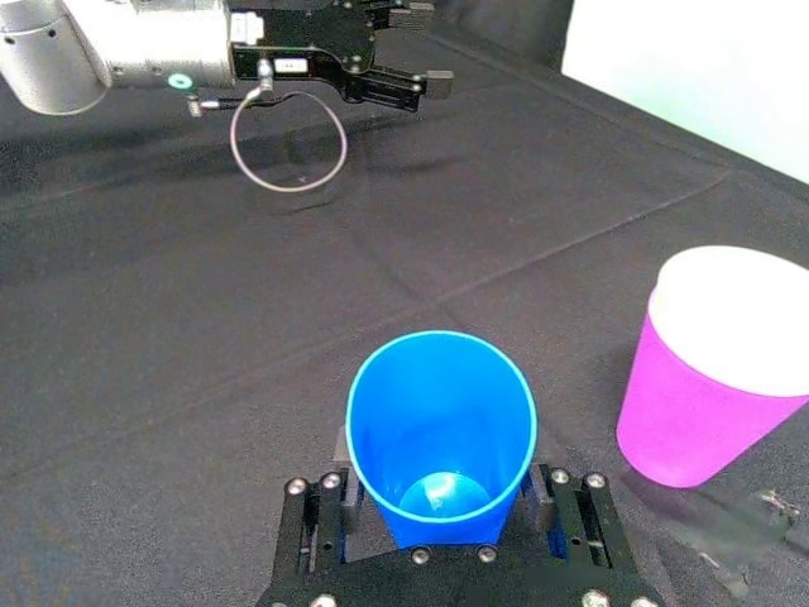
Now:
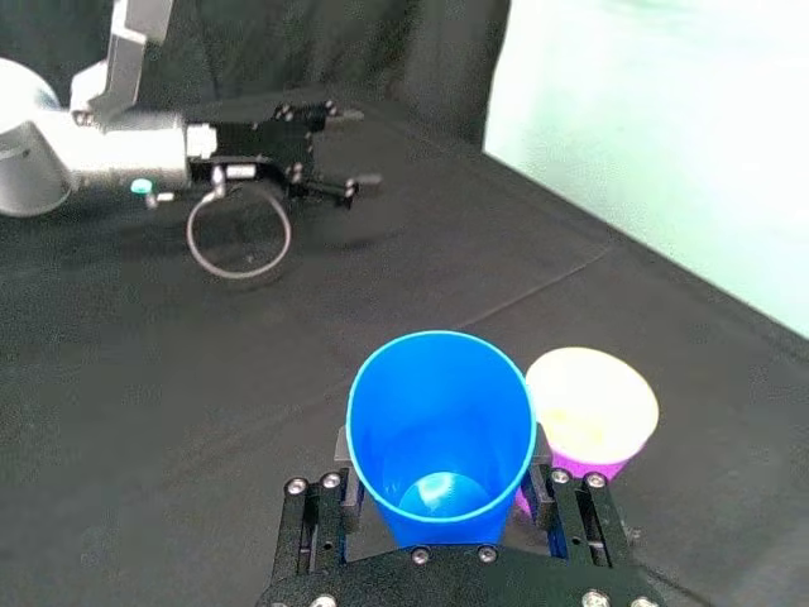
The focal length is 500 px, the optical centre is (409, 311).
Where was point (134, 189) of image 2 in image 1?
[172, 82]
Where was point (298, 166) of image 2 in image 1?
[357, 57]
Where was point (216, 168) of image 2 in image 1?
[263, 60]
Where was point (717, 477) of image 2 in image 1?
out of view
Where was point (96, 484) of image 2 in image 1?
[117, 408]
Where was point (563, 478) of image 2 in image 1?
on the gripper
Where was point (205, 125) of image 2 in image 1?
[251, 13]
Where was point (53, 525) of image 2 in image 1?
[67, 449]
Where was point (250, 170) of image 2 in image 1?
[302, 64]
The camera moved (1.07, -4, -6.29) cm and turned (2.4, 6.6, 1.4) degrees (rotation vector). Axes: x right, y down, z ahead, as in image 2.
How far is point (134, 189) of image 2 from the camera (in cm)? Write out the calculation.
In image 1: (172, 82)
Lens distortion: small
Corrected for the turn = (172, 82) rotated by (-2.4, -6.6, -1.4) degrees = (97, 100)
Disparity in y = 100 − 189 = -89 px
Pixels from centre = 100 − 311 = -211 px
Depth = (focal length × move down − pixels from centre × move ahead) ÷ disparity = (500 × (-4) − (-211) × (-6.29)) ÷ (-89) = (-2000 − 1327.19) ÷ (-89) = -3327.19 ÷ (-89) = 37.4 cm
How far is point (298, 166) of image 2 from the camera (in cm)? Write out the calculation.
In image 1: (357, 57)
Lens distortion: small
Corrected for the turn = (357, 57) rotated by (-2.4, -6.6, -1.4) degrees = (293, 80)
Disparity in y = 80 − 166 = -86 px
Pixels from centre = 80 − 311 = -231 px
Depth = (focal length × move down − pixels from centre × move ahead) ÷ disparity = (500 × (-4) − (-231) × (-6.29)) ÷ (-86) = (-2000 − 1452.99) ÷ (-86) = -3452.99 ÷ (-86) = 40.2 cm
